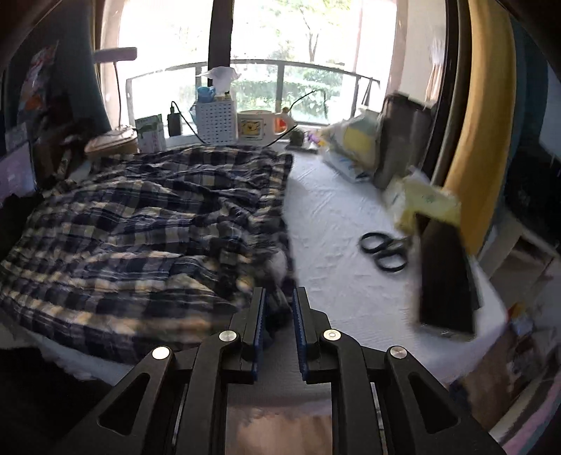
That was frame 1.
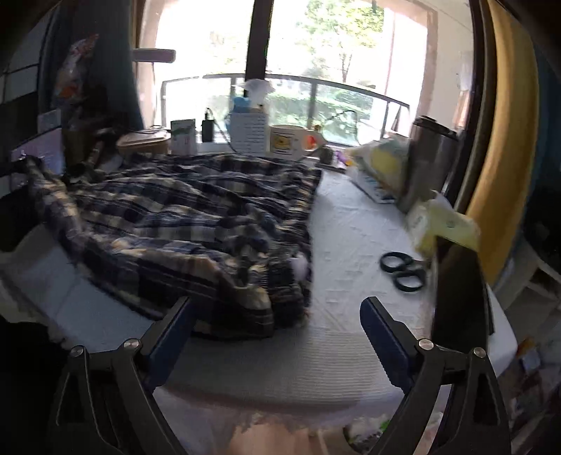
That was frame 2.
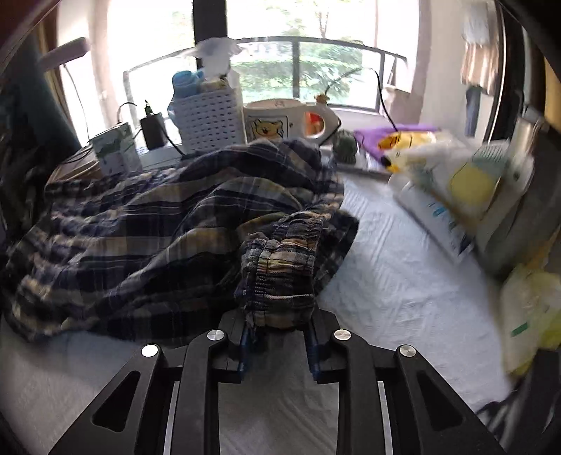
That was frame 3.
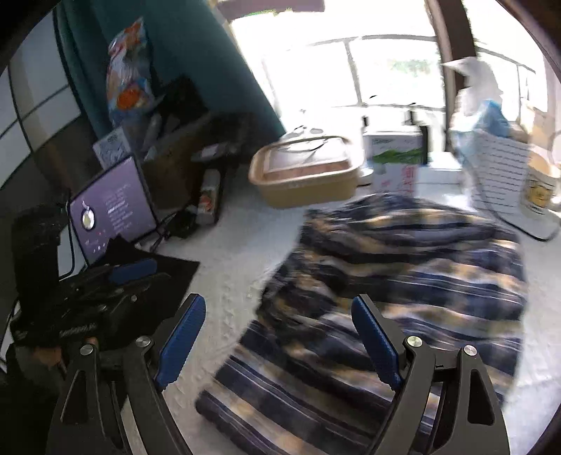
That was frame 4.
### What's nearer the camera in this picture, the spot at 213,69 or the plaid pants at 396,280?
The plaid pants at 396,280

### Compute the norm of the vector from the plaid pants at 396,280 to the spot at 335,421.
11.7 centimetres

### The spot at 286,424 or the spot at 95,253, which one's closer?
The spot at 286,424

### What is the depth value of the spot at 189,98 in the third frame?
22.7 centimetres

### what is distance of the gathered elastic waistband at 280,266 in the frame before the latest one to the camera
9.4 centimetres

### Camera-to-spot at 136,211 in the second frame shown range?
24.5 centimetres

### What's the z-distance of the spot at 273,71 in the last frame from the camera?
147.8 centimetres

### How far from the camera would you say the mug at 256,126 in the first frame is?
46.3 centimetres

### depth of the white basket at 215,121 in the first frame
44.2 centimetres

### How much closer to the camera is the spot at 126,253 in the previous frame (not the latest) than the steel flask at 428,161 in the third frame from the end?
12.0 centimetres

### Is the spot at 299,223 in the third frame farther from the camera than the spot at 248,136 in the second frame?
Nope

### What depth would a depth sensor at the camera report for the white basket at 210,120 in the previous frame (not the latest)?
25.5 centimetres

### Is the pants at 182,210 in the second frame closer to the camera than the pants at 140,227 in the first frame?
Nope

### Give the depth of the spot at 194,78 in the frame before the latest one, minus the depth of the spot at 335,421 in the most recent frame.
10.4 centimetres

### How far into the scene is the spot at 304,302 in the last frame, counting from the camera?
16.9 centimetres

